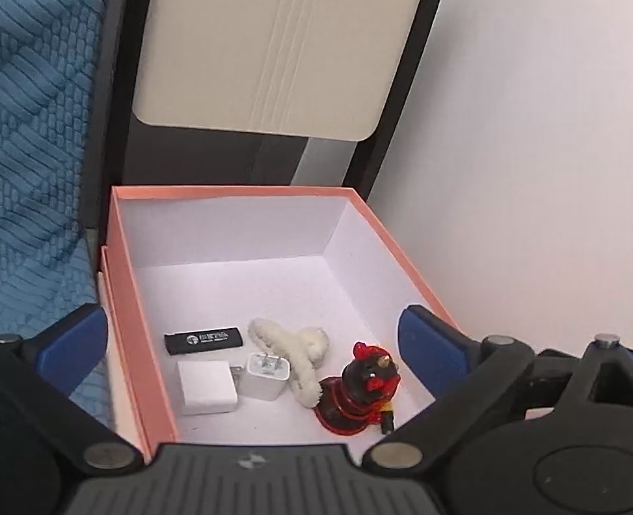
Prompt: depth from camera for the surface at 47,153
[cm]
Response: about 42.1 cm

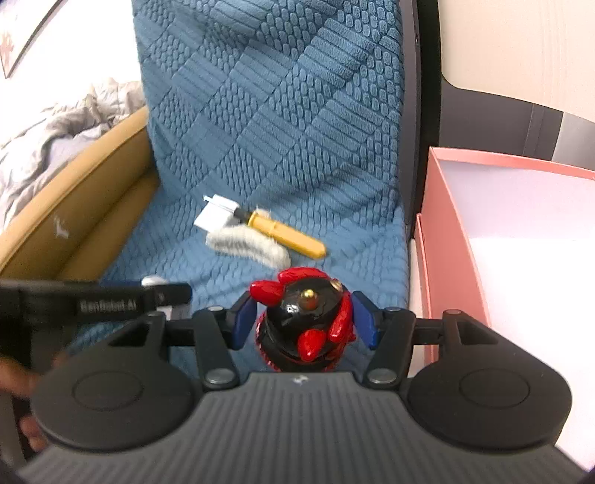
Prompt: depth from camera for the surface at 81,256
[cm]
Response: about 26.3 cm

